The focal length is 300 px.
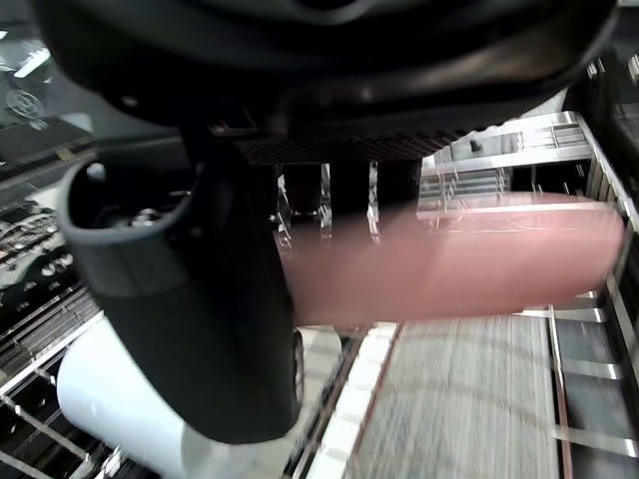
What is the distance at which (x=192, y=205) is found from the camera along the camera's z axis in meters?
0.049

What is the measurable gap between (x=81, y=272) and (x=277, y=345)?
0.041 meters

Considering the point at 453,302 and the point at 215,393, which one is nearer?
the point at 215,393

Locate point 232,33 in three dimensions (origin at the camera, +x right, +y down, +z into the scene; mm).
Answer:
(-13, -29, 41)

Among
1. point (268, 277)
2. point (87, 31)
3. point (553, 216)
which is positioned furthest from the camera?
point (553, 216)

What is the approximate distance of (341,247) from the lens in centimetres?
8.5

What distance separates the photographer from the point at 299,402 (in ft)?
0.309

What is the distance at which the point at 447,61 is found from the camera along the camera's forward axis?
0.046 metres

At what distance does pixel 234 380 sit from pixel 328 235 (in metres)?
0.043

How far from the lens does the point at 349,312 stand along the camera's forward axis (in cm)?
9.1

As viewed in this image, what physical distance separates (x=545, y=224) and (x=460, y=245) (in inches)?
1.04

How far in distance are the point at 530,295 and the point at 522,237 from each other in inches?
0.84

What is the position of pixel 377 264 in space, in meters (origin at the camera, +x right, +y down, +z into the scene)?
(0.015, 0.006, 0.086)

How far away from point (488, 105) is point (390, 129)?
1.8 centimetres

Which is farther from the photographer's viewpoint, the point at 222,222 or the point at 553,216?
the point at 553,216

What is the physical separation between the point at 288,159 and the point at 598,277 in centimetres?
10.5

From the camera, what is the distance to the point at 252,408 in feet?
0.245

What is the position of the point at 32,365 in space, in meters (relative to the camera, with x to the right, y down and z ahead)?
(-0.195, 0.080, 0.196)

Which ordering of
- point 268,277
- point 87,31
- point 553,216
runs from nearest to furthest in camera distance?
point 87,31 → point 268,277 → point 553,216

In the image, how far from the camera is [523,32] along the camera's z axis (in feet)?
0.137

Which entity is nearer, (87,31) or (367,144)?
(87,31)

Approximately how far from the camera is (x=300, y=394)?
93 millimetres

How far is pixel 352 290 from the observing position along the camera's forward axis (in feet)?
0.289
